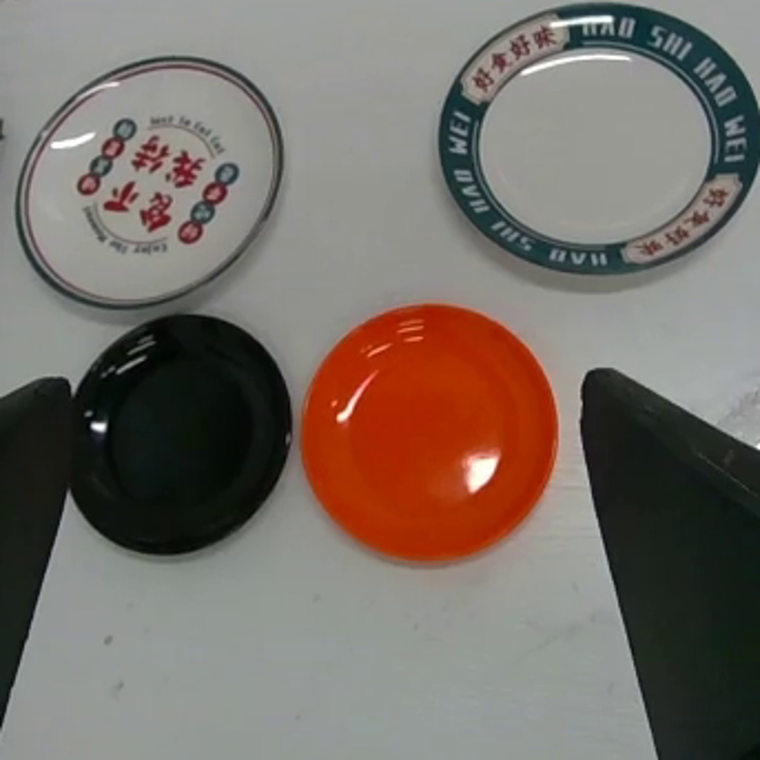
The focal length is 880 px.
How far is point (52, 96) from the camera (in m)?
0.683
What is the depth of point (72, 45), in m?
0.699
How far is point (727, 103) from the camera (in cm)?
55.5
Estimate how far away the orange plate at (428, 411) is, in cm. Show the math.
True size: about 14.9 cm
Edges: (429, 306), (429, 559)
Apparent size = 559 - 306 = 253 px
Depth = focal length * true size / apparent size = 880 * 14.9 / 253 = 51.8 cm
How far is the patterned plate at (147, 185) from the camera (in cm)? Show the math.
True size: about 20.3 cm
Edges: (49, 282), (248, 83)
Apparent size = sqrt((248 - 49)^2 + (282 - 83)^2) = 281 px
Depth = focal length * true size / apparent size = 880 * 20.3 / 281 = 63.6 cm
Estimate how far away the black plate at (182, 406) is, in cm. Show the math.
True size: about 14.7 cm
Edges: (175, 552), (189, 315)
Apparent size = sqrt((189 - 175)^2 + (552 - 315)^2) = 237 px
Depth = focal length * true size / apparent size = 880 * 14.7 / 237 = 54.6 cm
